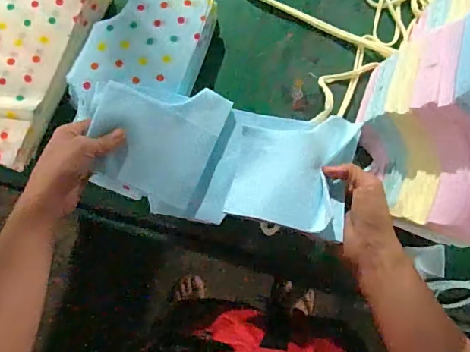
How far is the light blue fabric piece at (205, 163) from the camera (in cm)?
55.8
